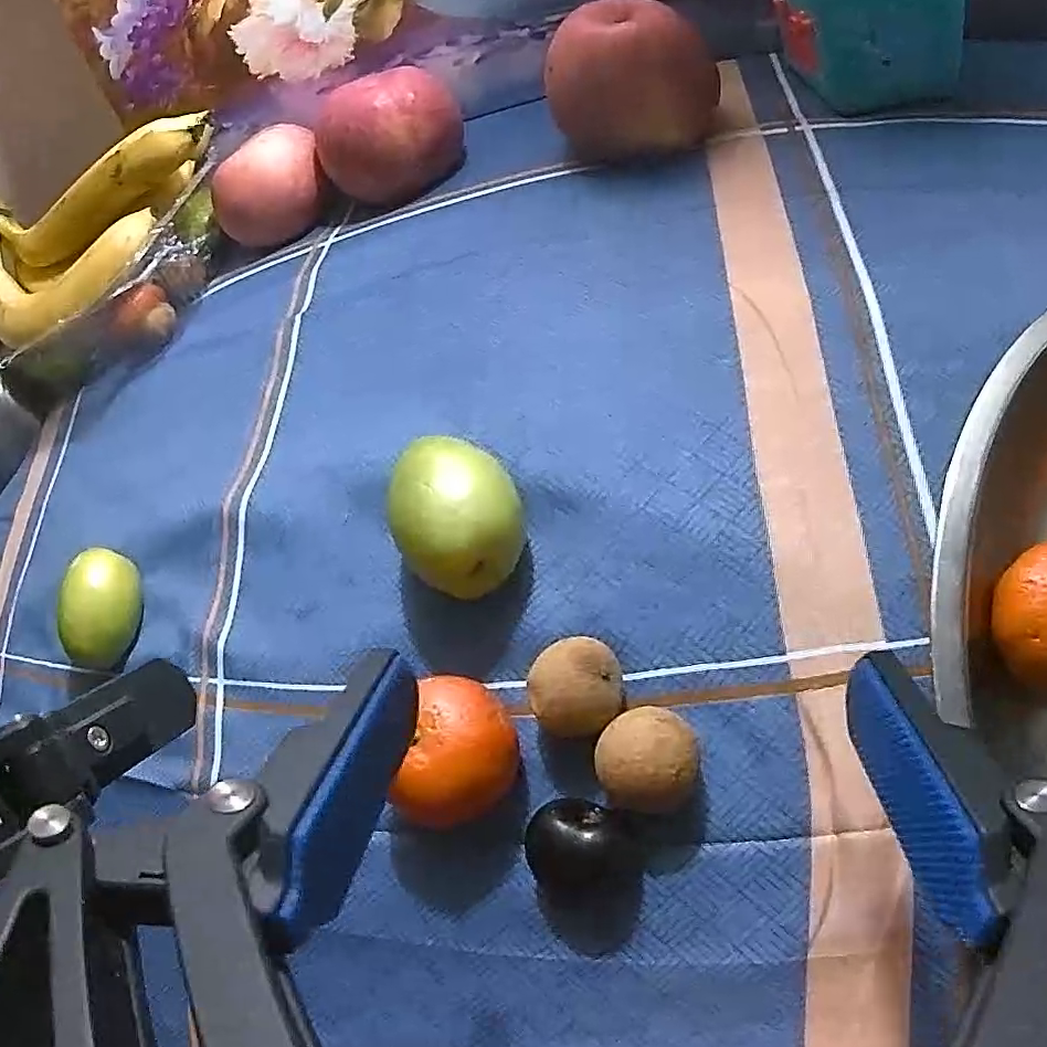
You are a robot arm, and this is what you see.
how wide the brown round fruit at (577, 676) is? Measure in millimeters.
23mm
Farther one, the blue woven cloth at (552, 312) or the brown round fruit at (577, 676)?
the blue woven cloth
Depth to the dark fruit at (577, 845), please. Measure in millimeters.
139mm
